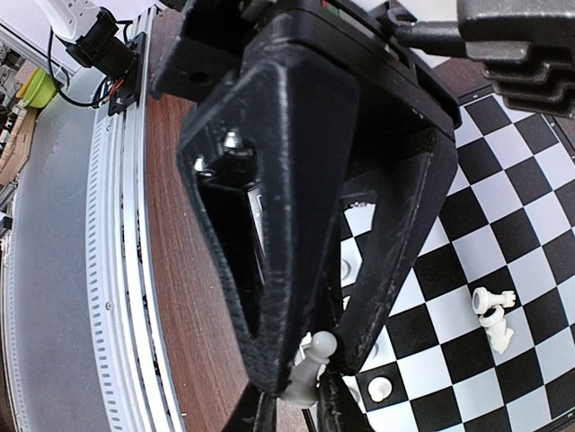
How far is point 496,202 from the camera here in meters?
0.19

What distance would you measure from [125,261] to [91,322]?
0.342 feet

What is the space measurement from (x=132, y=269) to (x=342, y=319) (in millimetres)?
306

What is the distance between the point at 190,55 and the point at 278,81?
31 mm

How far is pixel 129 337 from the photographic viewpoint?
292mm

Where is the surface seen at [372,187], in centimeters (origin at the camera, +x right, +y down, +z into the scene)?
(2.4, -0.8, 9.1)

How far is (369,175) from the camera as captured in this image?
9.3cm

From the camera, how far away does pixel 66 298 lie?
35.2cm

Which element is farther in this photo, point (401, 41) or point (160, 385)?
point (160, 385)

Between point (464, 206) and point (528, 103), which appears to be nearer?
point (528, 103)

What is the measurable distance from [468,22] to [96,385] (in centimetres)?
45.5

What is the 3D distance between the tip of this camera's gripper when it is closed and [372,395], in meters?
0.12

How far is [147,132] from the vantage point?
1.236 ft

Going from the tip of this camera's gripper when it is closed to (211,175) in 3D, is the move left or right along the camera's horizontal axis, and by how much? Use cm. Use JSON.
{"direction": "left", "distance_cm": 2.5}

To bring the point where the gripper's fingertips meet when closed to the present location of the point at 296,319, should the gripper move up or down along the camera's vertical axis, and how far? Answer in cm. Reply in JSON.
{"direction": "up", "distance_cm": 3.1}

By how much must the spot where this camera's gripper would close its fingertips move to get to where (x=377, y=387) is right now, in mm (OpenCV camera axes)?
(56, 62, 86)

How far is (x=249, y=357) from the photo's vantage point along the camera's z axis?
78mm

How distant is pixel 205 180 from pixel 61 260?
1.484 ft

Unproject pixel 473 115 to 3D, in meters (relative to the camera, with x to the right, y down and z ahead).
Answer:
(0.148, -0.080, 0.209)

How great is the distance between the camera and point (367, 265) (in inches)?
3.36

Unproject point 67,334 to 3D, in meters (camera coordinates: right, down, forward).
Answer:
(-0.323, 0.174, 0.334)

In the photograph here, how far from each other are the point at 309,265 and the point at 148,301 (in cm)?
29.4

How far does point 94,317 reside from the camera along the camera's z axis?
0.32m

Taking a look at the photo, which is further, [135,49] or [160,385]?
[135,49]

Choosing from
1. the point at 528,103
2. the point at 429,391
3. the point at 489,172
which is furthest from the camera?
the point at 489,172

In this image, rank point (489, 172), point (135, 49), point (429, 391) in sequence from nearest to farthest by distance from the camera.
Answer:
1. point (429, 391)
2. point (489, 172)
3. point (135, 49)

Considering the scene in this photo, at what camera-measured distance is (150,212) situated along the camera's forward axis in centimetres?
33.0
